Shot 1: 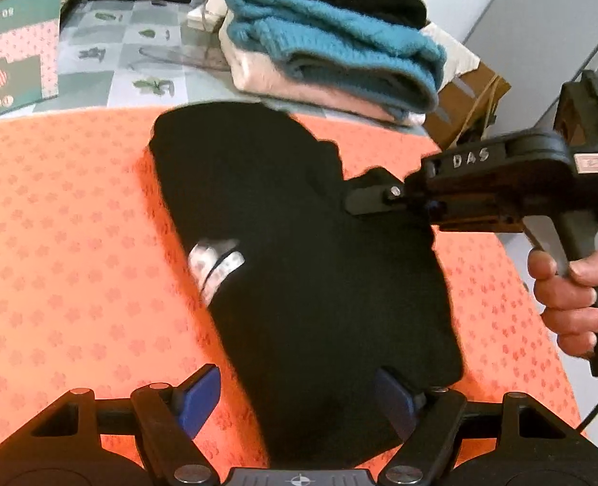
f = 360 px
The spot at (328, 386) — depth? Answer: 18.9 cm
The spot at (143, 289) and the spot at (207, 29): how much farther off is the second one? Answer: 33.1 cm
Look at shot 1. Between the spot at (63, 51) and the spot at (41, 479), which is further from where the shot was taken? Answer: the spot at (63, 51)
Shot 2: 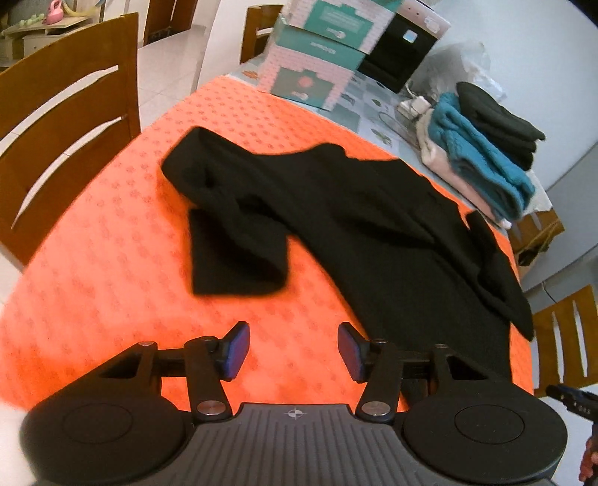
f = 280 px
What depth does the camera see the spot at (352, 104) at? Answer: 59.4 cm
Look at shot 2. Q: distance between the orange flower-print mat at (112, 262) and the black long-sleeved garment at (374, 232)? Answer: 29.7 cm
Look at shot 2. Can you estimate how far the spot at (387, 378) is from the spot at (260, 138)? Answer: 38.9 cm
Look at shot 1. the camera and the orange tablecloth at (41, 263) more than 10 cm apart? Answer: yep
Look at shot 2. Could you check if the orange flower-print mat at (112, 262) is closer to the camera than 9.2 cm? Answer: nope
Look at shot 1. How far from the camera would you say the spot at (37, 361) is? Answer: 18.2 cm
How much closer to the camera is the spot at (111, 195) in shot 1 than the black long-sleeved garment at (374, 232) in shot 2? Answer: 5.7 cm
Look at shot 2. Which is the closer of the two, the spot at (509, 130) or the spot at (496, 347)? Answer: the spot at (496, 347)
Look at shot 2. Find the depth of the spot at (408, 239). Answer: 35.5 cm
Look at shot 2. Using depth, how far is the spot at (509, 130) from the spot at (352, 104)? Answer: 39.0 cm
